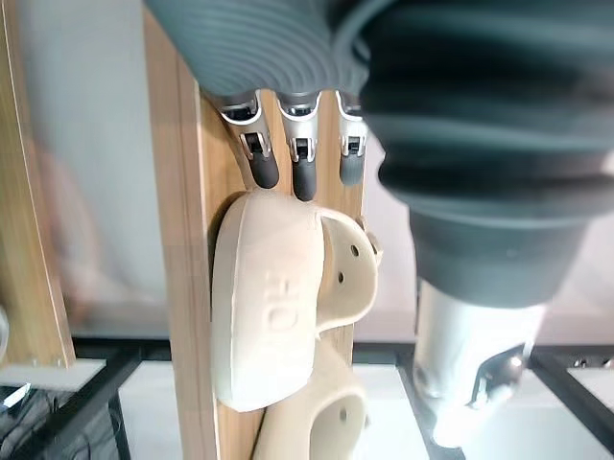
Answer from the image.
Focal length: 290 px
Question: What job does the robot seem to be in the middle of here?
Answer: It seems to be reaching for cream slippers resting on a wooden surface, perhaps to pick them up or arrange them.

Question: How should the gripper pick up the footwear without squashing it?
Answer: Close the fingers gently around its sides and lift slowly, since it looks soft and could deform.

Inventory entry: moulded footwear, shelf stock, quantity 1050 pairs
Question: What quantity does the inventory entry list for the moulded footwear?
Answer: 1050 pairs

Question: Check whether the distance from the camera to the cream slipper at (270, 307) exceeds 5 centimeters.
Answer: yep

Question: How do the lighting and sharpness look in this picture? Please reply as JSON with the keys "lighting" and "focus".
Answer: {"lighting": "bright, with washed-out pale areas", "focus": "fairly clear in the middle, with the dark ribbed part at upper right blurred"}

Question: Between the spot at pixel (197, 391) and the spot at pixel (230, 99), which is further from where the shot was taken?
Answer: spot at pixel (197, 391)

